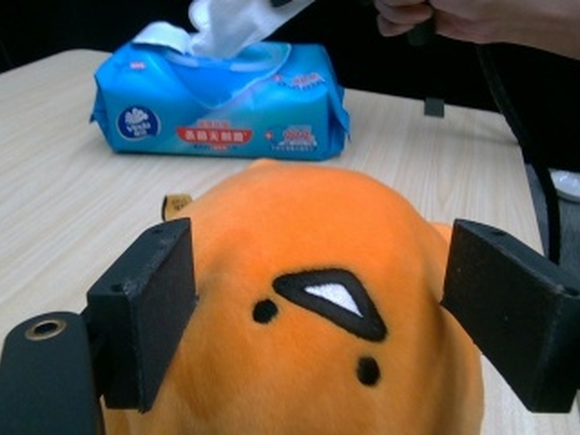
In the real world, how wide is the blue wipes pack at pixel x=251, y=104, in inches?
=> Around 3.0 inches, I'd say.
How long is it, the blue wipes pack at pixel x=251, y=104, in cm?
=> Roughly 19.7 centimetres at its longest.
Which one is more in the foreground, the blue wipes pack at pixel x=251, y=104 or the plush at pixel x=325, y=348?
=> It looks like the plush is nearer.
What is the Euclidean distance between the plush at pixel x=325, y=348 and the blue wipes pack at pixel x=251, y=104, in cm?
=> Approximately 25.9 centimetres.
